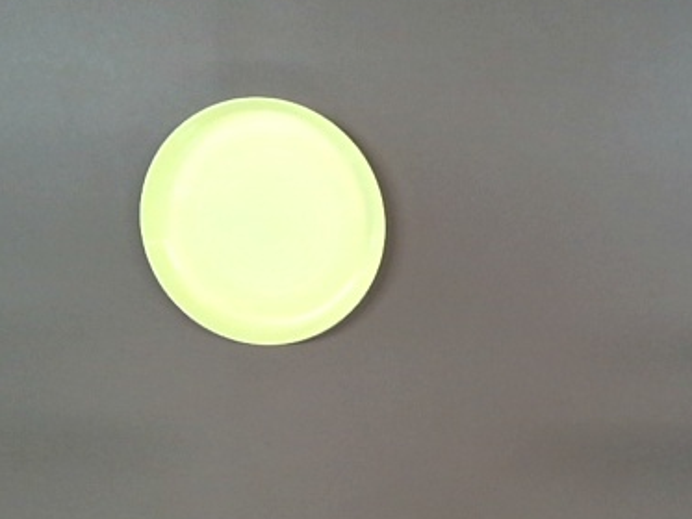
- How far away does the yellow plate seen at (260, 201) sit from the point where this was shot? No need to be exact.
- It's about 0.55 m away.
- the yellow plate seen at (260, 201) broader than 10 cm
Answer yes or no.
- Yes
